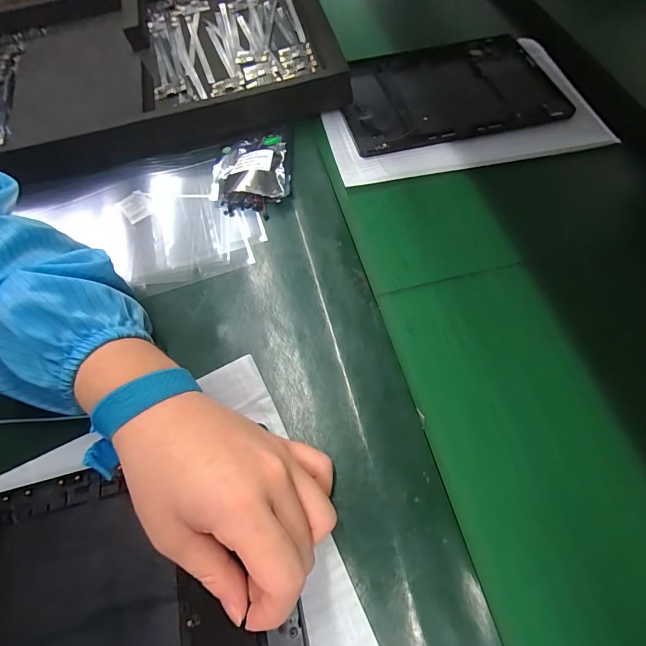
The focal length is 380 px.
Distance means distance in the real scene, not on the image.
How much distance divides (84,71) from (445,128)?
413 millimetres

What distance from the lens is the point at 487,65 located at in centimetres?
45.1

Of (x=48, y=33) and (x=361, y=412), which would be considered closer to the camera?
(x=361, y=412)

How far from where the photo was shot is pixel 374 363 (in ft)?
0.916

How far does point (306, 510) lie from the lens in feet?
0.686

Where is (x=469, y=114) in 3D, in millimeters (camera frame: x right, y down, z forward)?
(153, -218, 402)

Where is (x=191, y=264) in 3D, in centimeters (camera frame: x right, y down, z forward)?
(-11.5, -5.1, 33.3)

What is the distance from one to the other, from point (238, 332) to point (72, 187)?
0.250 m

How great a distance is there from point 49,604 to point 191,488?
140 millimetres

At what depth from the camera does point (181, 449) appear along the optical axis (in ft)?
0.628

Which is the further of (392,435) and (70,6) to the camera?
(70,6)

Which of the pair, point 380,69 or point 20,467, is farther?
point 380,69

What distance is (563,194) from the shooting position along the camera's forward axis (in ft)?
1.223

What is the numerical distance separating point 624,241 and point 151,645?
1.595 ft

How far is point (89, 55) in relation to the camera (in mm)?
456

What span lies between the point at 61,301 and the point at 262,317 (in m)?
0.133

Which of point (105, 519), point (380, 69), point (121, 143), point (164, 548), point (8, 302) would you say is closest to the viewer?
point (164, 548)

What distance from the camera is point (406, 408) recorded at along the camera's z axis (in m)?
0.259

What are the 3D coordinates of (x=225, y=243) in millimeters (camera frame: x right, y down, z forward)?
(-87, -71, 342)

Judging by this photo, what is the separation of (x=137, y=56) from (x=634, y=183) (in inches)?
20.69

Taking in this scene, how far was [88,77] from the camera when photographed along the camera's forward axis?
43.7 centimetres

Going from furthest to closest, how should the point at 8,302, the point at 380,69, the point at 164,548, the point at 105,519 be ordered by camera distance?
1. the point at 380,69
2. the point at 105,519
3. the point at 8,302
4. the point at 164,548

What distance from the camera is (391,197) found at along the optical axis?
1.181ft
